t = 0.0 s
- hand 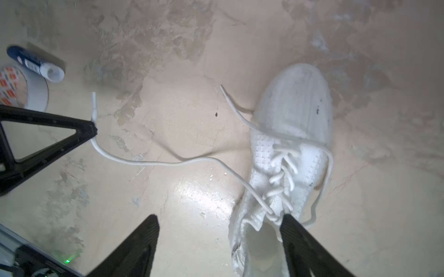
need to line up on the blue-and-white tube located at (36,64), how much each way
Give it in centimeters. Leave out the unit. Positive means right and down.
(-29.2, -7.1)
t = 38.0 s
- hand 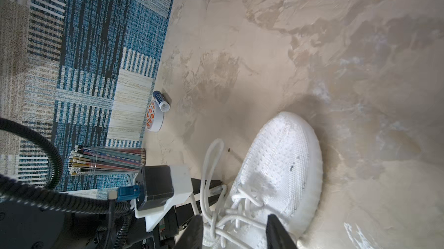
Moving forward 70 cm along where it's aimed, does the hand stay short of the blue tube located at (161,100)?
No
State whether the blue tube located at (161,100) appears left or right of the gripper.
left
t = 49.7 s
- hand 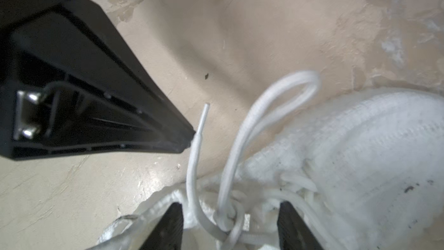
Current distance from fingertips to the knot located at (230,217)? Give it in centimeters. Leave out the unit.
1.8
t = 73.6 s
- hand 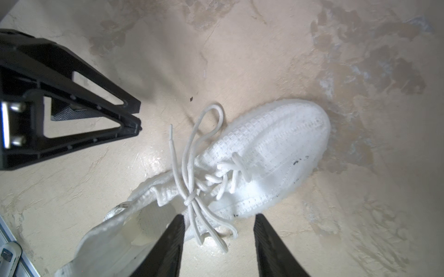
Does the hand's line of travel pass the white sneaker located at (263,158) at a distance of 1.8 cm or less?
No
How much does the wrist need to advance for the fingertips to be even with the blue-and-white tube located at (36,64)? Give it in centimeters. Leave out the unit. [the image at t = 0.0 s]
21.5
